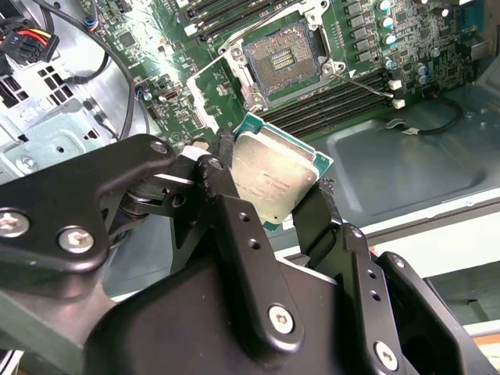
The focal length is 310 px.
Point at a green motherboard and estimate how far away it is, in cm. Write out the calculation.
Location: (271, 47)
Endpoints: (133, 74), (473, 74)
Apparent size = 473 - 133 = 340 px
Physical size: about 32.1 cm
Depth = focal length * physical size / apparent size = 310 * 32.1 / 340 = 29.3 cm
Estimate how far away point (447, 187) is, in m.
0.214
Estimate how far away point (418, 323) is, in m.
0.093
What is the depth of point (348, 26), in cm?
26.5
